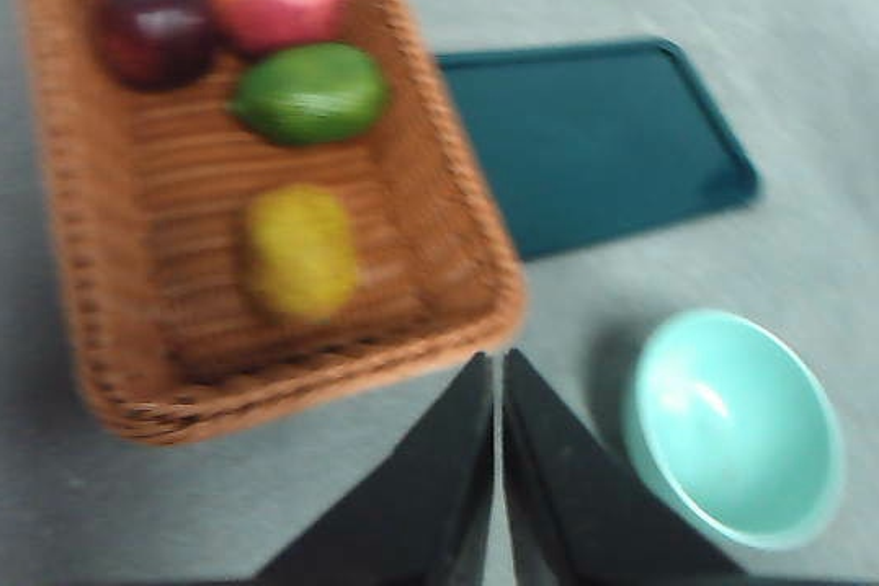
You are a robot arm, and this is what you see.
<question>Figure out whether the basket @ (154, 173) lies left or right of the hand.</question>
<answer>left</answer>
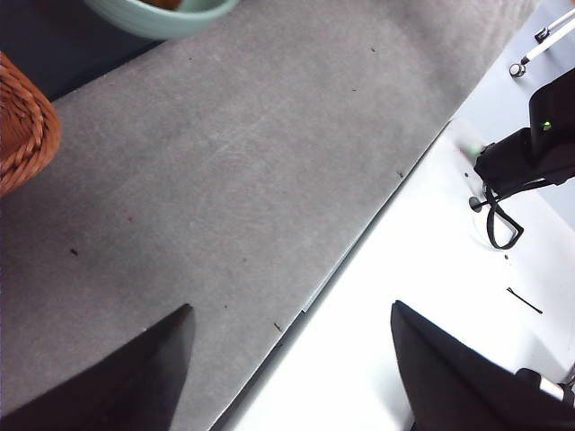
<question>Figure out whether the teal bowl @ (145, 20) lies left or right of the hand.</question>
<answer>left</answer>
